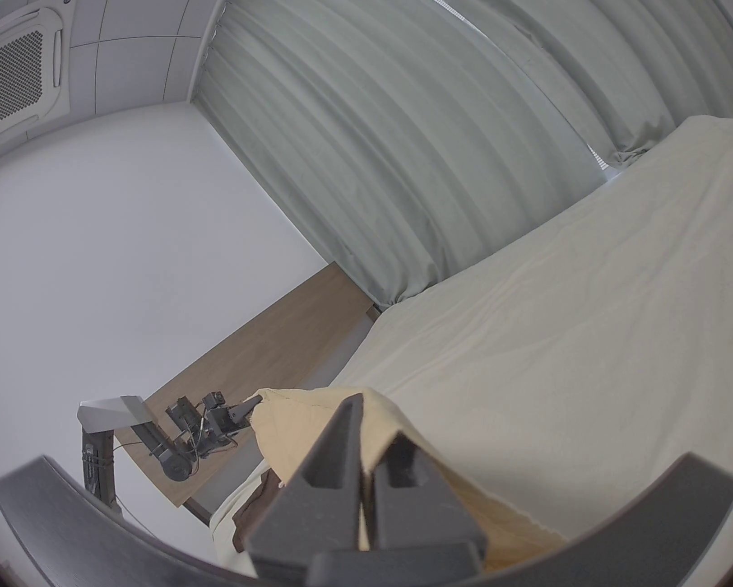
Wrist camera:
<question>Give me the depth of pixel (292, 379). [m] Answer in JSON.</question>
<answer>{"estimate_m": 1.08}</answer>
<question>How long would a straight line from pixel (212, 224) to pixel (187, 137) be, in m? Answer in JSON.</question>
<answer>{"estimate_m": 0.90}</answer>
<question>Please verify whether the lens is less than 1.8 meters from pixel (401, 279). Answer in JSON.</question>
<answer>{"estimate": true}</answer>
